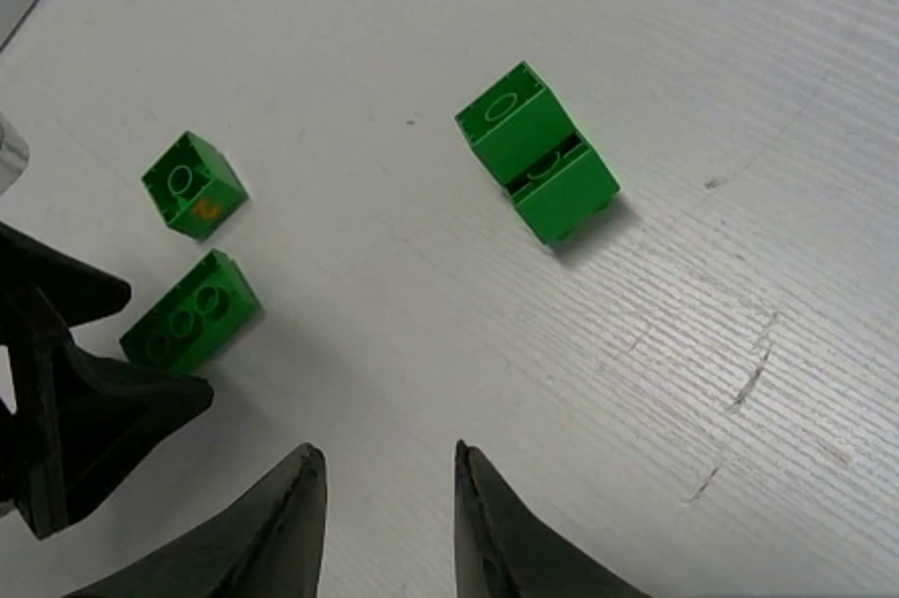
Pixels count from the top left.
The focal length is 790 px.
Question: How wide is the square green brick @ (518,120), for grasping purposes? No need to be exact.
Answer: 3 cm

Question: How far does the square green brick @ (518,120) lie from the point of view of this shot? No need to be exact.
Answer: 26 cm

